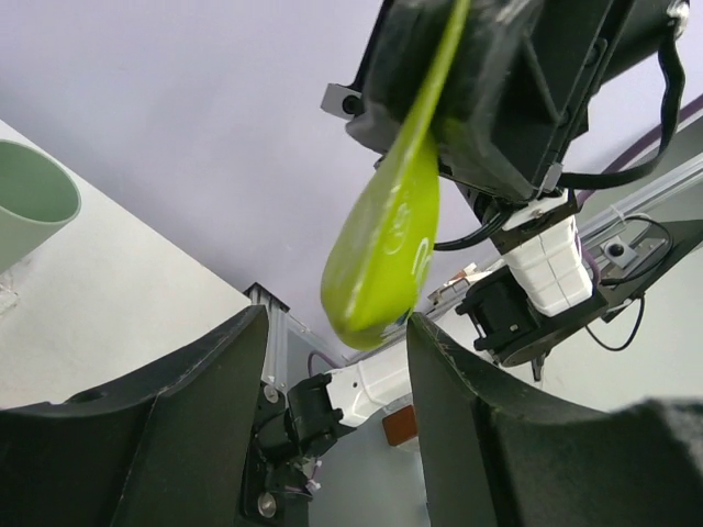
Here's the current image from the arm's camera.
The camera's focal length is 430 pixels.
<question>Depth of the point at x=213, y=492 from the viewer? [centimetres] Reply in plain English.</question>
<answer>The point at x=213, y=492 is at a depth of 10 cm.</answer>
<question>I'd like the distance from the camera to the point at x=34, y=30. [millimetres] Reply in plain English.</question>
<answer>From the viewpoint of this photo, the point at x=34, y=30 is 517 mm away.</answer>
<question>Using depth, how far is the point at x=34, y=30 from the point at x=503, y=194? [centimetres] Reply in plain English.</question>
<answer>The 3D distance between the point at x=34, y=30 and the point at x=503, y=194 comes to 64 cm.</answer>
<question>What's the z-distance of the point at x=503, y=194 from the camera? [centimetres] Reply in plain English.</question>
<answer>Along the camera's viewing axis, the point at x=503, y=194 is 13 cm out.</answer>
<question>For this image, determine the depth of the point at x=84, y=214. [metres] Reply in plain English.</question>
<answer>In camera coordinates, the point at x=84, y=214 has a depth of 0.56 m.</answer>
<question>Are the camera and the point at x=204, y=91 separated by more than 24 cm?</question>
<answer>yes</answer>
